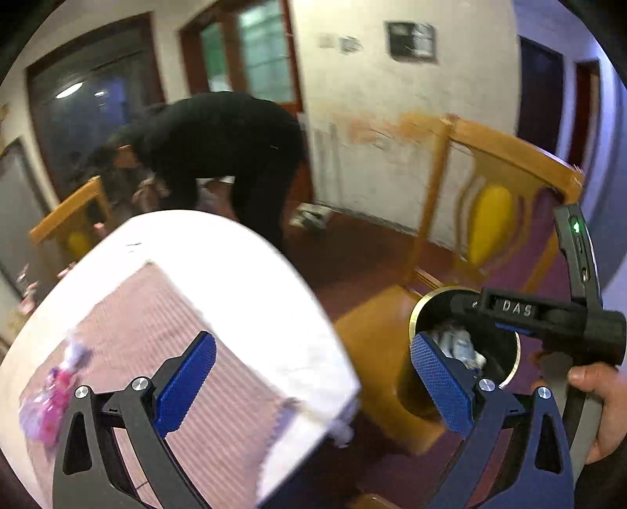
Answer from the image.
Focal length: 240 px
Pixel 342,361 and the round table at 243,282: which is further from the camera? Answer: the round table at 243,282
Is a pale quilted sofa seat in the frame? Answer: nope
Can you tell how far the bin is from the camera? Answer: around 42.2 centimetres
